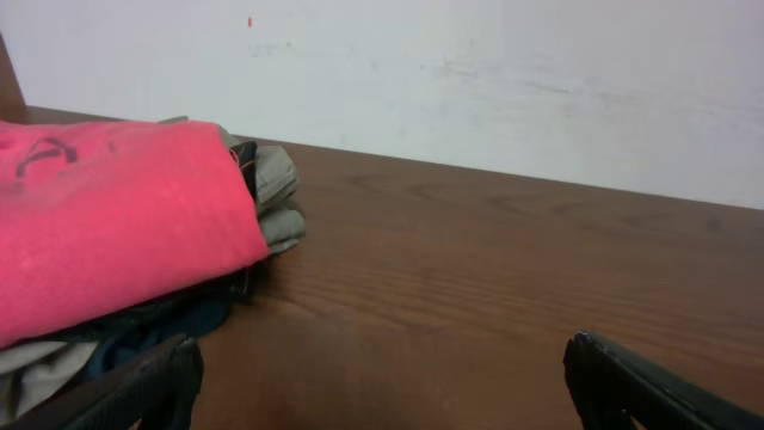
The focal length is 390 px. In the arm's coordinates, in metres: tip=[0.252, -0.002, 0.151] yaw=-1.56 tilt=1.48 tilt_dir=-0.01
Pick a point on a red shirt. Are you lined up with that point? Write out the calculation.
Red shirt: at (108, 227)
Going straight down, the gripper lands: below the image
Gap right in the image ≈ -0.138 m
Gap up in the image ≈ 0.106 m
Image right, in the arm's axes = (cos(yaw), sin(yaw)) = (cos(-1.56), sin(-1.56)) = (0.011, -1.000)
Image up, in the arm's axes = (-sin(yaw), cos(yaw)) = (1.000, 0.011)
Move = gap right × image right + gap up × image up = -0.138 × (0.011, -1.000) + 0.106 × (1.000, 0.011) = (0.104, 0.139) m
New position = tip + move = (0.252, -0.002) + (0.104, 0.139) = (0.356, 0.137) m
Distance to move = √(0.104² + 0.139²) = 0.174 m
Lined up (within 0.02 m)? 0.174 ≥ 0.02, so no
